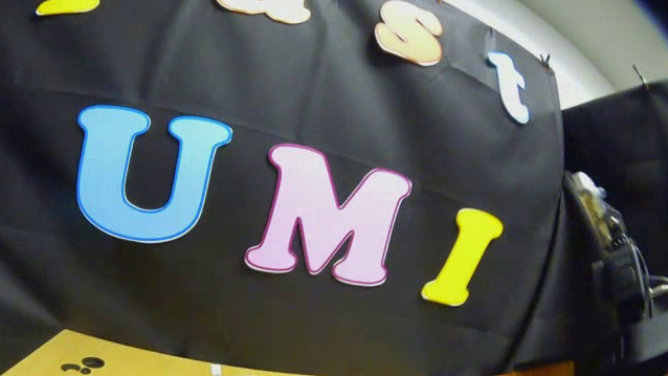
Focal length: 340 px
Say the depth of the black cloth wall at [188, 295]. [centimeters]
64.3cm.
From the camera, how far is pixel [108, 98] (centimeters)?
57.0cm.
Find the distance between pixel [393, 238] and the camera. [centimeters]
79.6cm.
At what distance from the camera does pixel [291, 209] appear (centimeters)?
70.7cm.
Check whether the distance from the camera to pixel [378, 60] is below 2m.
Yes.
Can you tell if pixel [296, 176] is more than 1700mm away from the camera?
No.
